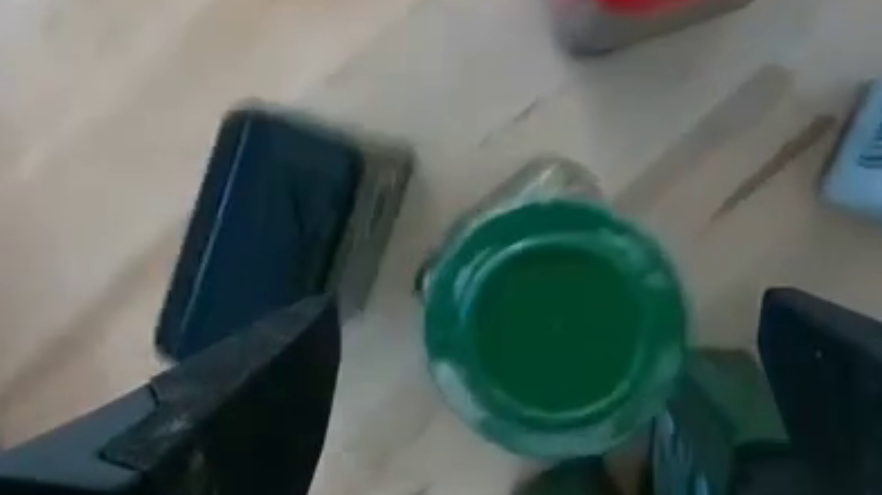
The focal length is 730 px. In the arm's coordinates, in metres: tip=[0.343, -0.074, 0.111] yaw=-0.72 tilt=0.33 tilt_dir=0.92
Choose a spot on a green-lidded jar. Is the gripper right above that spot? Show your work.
Green-lidded jar: at (556, 322)
Where the gripper would land: (535, 307)
Gap right in the picture ≈ 0.003 m
Gap up in the picture ≈ -0.002 m
Picture right, in the arm's axes = (cos(yaw), sin(yaw)) = (cos(-0.72), sin(-0.72)) = (0.752, -0.659)
Picture up, in the arm's axes = (-sin(yaw), cos(yaw)) = (0.659, 0.752)
Move = gap right × picture right + gap up × picture up = 0.003 × (0.752, -0.659) + (-0.002) × (0.659, 0.752) = (0.001, -0.003) m
Goal = tip + move = (0.343, -0.074) + (0.001, -0.003) = (0.344, -0.077) m
Distance to move = √(0.001² + (-0.003)²) = 0.003 m
Lined up (within 0.02 m)? 0.003 < 0.02, so yes
